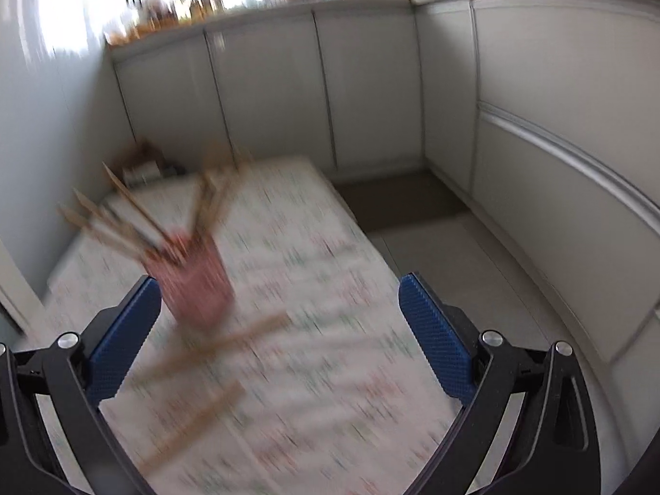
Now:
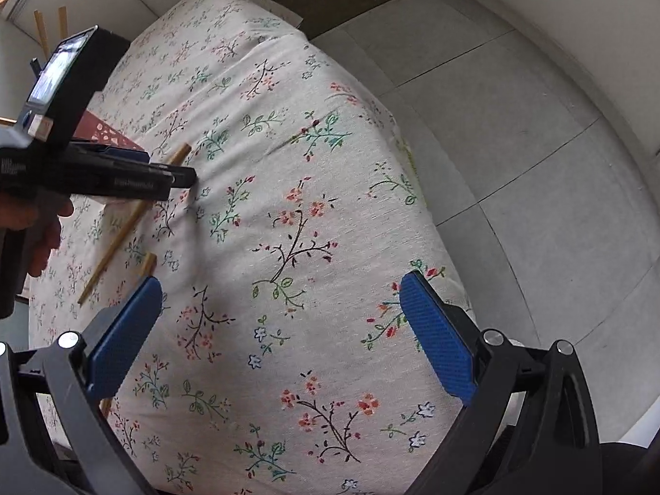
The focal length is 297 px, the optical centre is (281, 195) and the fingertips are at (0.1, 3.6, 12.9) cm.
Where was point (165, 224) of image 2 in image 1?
[258, 369]
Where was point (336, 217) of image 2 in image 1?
[404, 397]
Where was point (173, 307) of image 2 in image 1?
[257, 429]
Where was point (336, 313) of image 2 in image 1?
[396, 447]
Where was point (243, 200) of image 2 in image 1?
[337, 373]
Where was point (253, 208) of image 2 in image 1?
[345, 380]
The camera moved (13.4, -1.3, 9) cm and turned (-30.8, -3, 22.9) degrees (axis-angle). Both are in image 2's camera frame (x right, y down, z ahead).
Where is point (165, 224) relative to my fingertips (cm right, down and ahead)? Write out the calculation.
Match in image 1: (258, 369)
Lens distortion: too large to triangulate
Depth ≈ 24.5 cm
Right of the camera ≈ -10.1 cm
Down from the camera ≈ 2.6 cm
From the fingertips = (right, down, depth) - fingertips = (-10.1, 2.6, 24.5) - (0.1, 3.6, 12.9) = (-10.2, -1.0, 11.6) cm
Between the fingers? no
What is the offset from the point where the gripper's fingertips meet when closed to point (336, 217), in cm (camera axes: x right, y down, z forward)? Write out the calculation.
Match in image 1: (404, 397)
Lens distortion: too large to triangulate
Depth ≈ 17.0 cm
Right of the camera = (x - centre x) × depth / focal length = (336 - 281) × 17.0 / 297 = 3.1 cm
Down from the camera = (y - centre y) × depth / focal length = (217 - 195) × 17.0 / 297 = 1.3 cm
From the fingertips = (right, down, depth) - fingertips = (3.1, 1.3, 17.0) - (0.1, 3.6, 12.9) = (3.0, -2.3, 4.1) cm
Between the fingers? no
